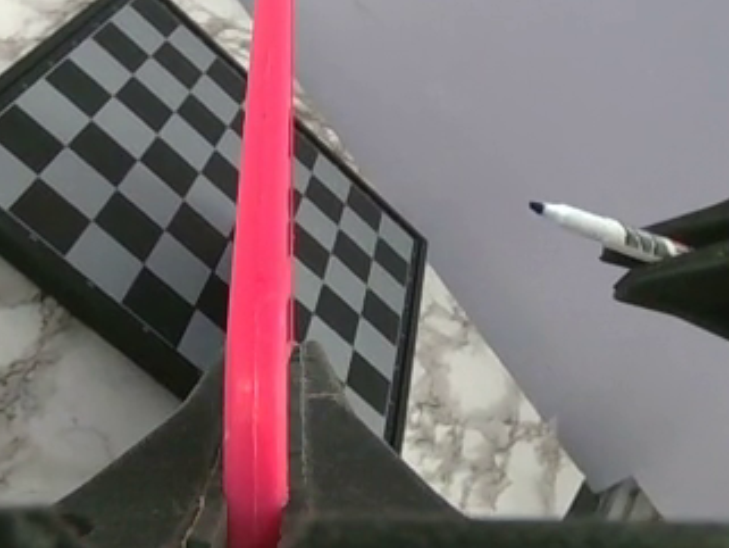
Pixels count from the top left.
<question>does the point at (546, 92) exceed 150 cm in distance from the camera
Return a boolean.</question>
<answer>False</answer>
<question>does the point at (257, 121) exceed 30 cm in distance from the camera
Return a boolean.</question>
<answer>False</answer>
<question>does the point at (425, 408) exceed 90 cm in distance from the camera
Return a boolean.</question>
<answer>False</answer>
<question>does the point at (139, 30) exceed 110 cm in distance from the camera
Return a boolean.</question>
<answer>False</answer>
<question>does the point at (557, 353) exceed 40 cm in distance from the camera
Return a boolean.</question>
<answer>True</answer>
